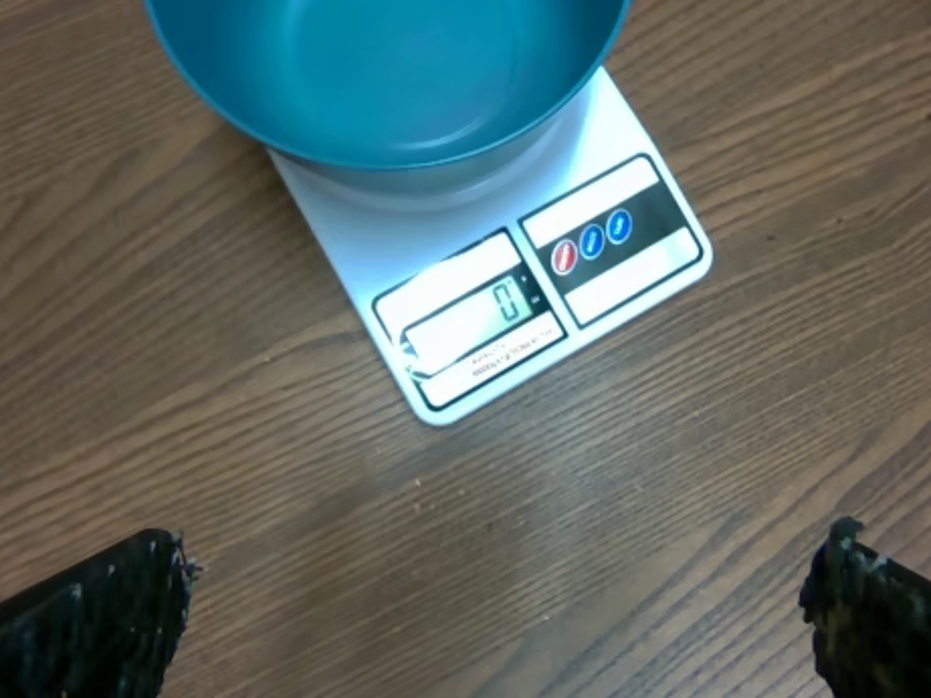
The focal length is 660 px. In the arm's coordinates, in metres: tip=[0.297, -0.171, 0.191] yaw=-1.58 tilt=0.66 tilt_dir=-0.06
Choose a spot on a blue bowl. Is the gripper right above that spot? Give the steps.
Blue bowl: pixel (376, 69)
Spot straight below the gripper: (486, 502)
Gap right in the picture ≈ -0.050 m
Gap up in the picture ≈ 0.182 m
Picture right, in the arm's axes = (cos(yaw), sin(yaw)) = (cos(-1.58), sin(-1.58)) = (-0.009, -1.000)
Picture up, in the arm's axes = (-sin(yaw), cos(yaw)) = (1.000, -0.009)
Move = gap right × picture right + gap up × picture up = -0.050 × (-0.009, -1.000) + 0.182 × (1.000, -0.009) = (0.182, 0.048) m
Goal = tip + move = (0.297, -0.171) + (0.182, 0.048) = (0.479, -0.123) m
Distance to move = √(0.182² + 0.048²) = 0.188 m
Lined up (within 0.02 m)? 0.188 ≥ 0.02, so no
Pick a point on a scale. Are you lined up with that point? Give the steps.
Scale: pixel (497, 267)
Spot straight below the gripper: (486, 502)
Gap right in the picture ≈ 0.003 m
Gap up in the picture ≈ 0.100 m
Picture right, in the arm's axes = (cos(yaw), sin(yaw)) = (cos(-1.58), sin(-1.58)) = (-0.009, -1.000)
Picture up, in the arm's axes = (-sin(yaw), cos(yaw)) = (1.000, -0.009)
Move = gap right × picture right + gap up × picture up = 0.003 × (-0.009, -1.000) + 0.100 × (1.000, -0.009) = (0.100, -0.004) m
Goal = tip + move = (0.297, -0.171) + (0.100, -0.004) = (0.397, -0.175) m
Distance to move = √(0.100² + (-0.004)²) = 0.100 m
Lined up (within 0.02 m)? 0.100 ≥ 0.02, so no
